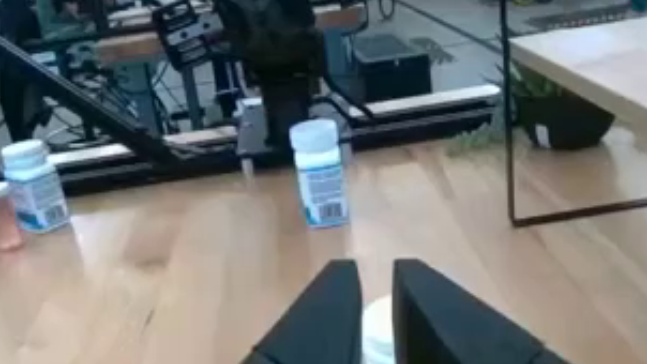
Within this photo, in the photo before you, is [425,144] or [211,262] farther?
[425,144]

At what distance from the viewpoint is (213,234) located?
581mm

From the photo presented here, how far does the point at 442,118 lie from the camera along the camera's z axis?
76.0 centimetres

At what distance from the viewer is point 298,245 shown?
0.542 meters

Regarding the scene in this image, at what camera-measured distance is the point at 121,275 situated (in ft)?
1.763

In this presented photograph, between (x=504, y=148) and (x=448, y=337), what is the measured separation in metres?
0.617

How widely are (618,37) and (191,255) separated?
0.345 meters

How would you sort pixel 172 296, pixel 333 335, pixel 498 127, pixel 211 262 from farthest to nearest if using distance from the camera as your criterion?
pixel 498 127 > pixel 211 262 > pixel 172 296 > pixel 333 335

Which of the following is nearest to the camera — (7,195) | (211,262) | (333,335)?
(333,335)

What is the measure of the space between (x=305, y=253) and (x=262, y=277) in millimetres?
40

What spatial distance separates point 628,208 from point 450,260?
14.6cm

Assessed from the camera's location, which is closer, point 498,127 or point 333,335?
point 333,335

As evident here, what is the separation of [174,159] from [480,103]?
0.349 meters

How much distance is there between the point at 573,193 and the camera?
558 mm

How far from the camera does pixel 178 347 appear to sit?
0.432 meters

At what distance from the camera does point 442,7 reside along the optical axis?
12.691 ft

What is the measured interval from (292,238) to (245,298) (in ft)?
0.297

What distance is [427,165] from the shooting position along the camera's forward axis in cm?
65.8

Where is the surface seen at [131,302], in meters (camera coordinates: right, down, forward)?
(-0.136, 0.086, 0.492)

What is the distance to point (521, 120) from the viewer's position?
0.685m

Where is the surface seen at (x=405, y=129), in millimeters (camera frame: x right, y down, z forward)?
(89, -57, 747)

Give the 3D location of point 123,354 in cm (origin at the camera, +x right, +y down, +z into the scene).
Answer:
(-12.5, 10.7, 43.3)
